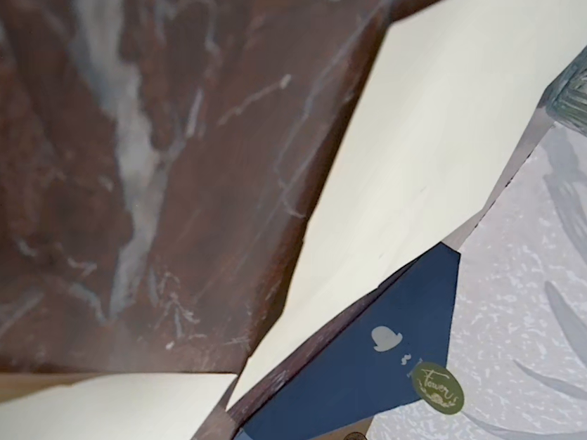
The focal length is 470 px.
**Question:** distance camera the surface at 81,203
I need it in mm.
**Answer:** Around 54 millimetres.

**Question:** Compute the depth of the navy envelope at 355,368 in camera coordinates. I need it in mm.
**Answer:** Somewhere near 280 millimetres.

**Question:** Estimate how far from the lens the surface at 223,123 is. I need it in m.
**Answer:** 0.071 metres from the camera.

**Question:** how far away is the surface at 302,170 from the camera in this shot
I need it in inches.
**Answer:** Approximately 4.1 inches.

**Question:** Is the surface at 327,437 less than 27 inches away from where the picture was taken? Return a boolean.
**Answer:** True

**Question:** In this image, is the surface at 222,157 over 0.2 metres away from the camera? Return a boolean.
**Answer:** False

